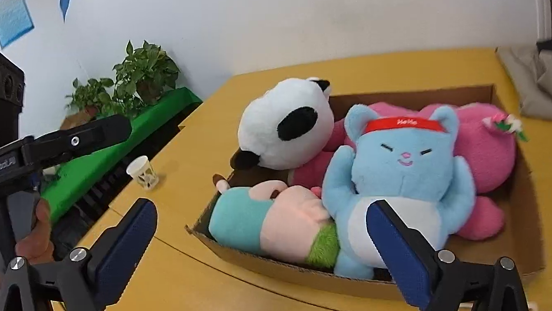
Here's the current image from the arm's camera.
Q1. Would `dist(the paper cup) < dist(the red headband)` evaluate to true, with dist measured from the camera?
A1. No

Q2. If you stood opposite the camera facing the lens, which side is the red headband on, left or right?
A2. Left

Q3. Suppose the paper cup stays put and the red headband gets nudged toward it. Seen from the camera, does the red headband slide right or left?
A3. Left

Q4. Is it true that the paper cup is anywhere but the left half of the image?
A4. No

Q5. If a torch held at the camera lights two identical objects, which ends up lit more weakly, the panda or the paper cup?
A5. The paper cup

